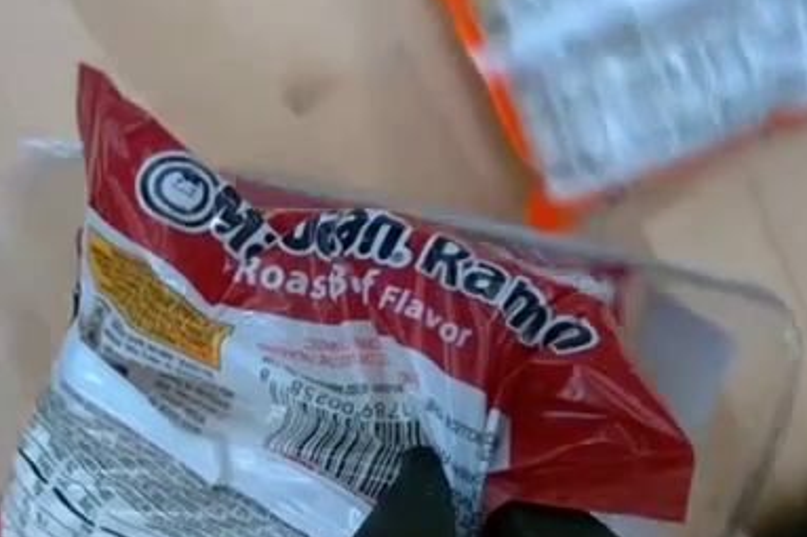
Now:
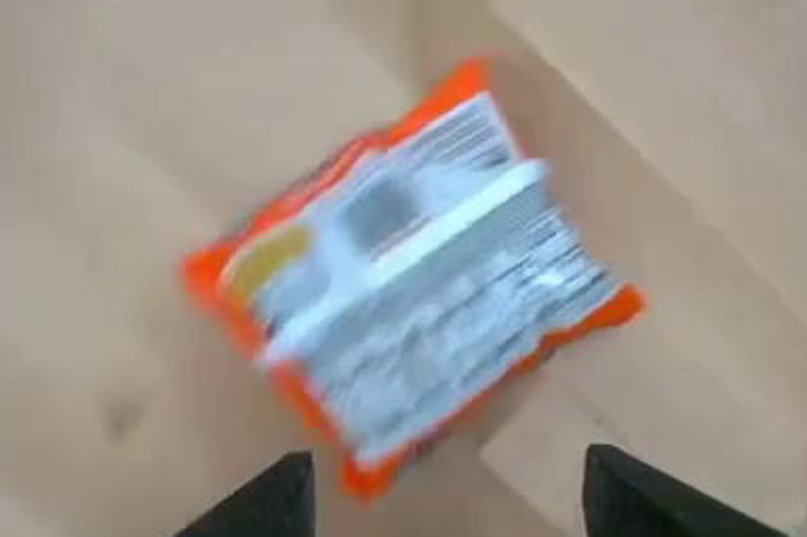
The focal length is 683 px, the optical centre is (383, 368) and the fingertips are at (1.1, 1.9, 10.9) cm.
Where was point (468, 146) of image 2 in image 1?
out of view
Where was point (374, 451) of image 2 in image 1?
[571, 185]
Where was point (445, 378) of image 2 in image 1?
[664, 127]
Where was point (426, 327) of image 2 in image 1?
[662, 68]
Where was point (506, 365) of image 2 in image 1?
[727, 132]
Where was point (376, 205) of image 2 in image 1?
out of view
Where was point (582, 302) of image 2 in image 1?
out of view
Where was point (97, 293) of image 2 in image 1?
out of view
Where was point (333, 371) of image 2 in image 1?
[553, 92]
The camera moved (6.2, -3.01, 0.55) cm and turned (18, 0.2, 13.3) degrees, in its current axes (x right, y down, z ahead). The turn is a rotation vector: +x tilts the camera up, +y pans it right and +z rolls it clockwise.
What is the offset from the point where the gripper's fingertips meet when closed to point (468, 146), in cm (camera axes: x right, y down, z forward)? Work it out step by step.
Same point in image 1: out of view, so can't triangulate
Depth ≈ 24.3 cm
Right of the camera = (x - centre x) × depth / focal length = (468 - 383) × 24.3 / 683 = 3.0 cm
Down from the camera = (y - centre y) × depth / focal length = (146 - 368) × 24.3 / 683 = -7.9 cm
From the fingertips = (right, down, depth) - fingertips = (3.0, -7.9, 24.3) - (1.1, 1.9, 10.9) = (1.9, -9.8, 13.4) cm
Is that point where the fingertips would close? no
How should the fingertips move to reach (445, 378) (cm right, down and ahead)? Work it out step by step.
Same point in image 1: (664, 127)
Lens distortion: small
With the camera's turn undone = (664, 127) rotated by (-18, -0.2, -13.3) degrees = (607, 297)
Disparity in x = 607 - 445 = 162 px
Pixels from centre = 607 - 383 = 224 px
Depth = (focal length × move right - pixels from centre × move ahead) / disparity = (683 × 6.2 - 224 × 0.55) / 162 = (4234.6 - 123.2) / 162 = 4111.4 / 162 = 25.4 cm
Right of the camera = (x - centre x) × depth / focal length = (445 - 383) × 25.4 / 683 = 2.3 cm
Down from the camera = (y - centre y) × depth / focal length = (378 - 368) × 25.4 / 683 = 0.4 cm
From the fingertips = (right, down, depth) - fingertips = (2.3, 0.4, 25.4) - (1.1, 1.9, 10.9) = (1.2, -1.5, 14.5) cm
Is that point where the fingertips would close? no
